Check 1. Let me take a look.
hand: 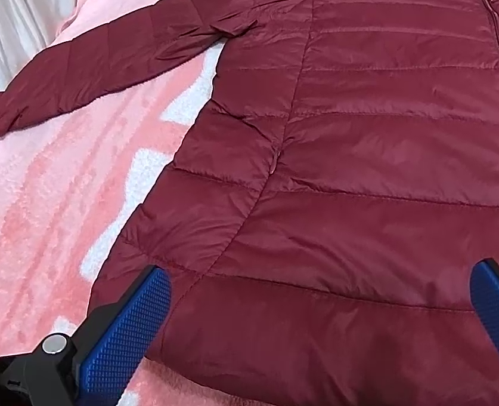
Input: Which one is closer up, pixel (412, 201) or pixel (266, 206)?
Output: pixel (412, 201)
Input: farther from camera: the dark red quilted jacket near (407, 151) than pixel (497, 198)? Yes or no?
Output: yes
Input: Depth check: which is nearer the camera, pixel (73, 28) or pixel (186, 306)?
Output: pixel (186, 306)
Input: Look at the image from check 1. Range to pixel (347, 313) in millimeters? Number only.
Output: 157
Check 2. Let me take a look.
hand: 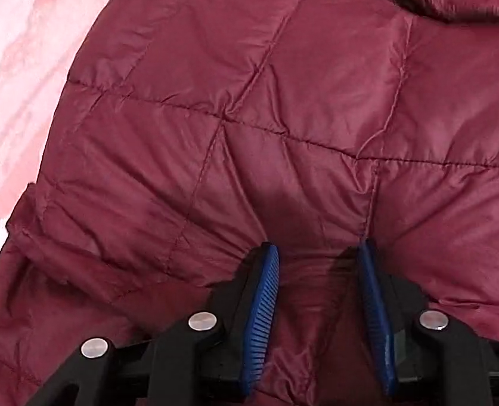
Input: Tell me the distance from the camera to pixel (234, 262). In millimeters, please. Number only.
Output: 123
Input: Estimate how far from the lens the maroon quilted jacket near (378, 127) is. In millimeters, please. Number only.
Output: 124
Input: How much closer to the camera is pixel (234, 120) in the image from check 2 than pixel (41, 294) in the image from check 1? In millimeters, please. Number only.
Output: 113
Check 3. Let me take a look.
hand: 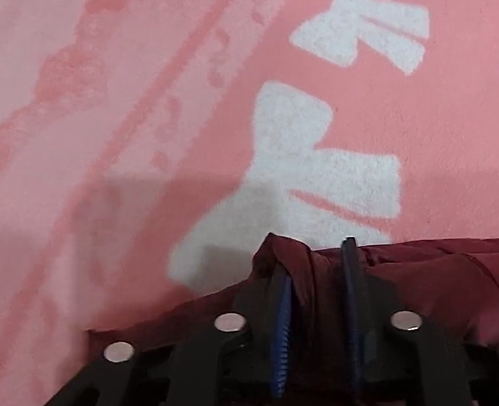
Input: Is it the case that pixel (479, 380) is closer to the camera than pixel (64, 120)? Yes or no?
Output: yes
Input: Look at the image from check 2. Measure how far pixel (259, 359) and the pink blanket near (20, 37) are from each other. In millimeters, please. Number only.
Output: 300
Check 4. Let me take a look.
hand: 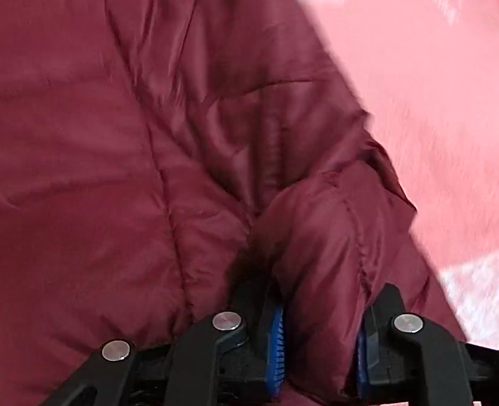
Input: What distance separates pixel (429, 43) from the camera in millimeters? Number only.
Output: 374
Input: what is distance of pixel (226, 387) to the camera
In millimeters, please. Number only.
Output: 69
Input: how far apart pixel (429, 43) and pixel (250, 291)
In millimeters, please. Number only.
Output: 415
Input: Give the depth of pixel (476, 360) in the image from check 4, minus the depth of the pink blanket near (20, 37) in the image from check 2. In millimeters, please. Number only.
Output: -176
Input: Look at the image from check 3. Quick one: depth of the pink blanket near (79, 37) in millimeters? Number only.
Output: 197
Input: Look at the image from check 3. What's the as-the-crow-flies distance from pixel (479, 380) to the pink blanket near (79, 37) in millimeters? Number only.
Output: 250
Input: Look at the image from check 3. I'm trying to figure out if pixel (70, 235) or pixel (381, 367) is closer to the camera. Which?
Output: pixel (381, 367)
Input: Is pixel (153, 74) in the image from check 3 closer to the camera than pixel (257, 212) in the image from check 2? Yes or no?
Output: no
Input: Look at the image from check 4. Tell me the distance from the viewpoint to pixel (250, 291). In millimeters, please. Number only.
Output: 91
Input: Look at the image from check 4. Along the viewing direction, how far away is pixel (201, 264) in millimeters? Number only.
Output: 148
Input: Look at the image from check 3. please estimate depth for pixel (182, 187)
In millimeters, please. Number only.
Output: 174
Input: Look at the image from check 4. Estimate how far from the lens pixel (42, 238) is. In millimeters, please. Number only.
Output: 144
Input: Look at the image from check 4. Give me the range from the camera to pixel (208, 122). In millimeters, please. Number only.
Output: 163
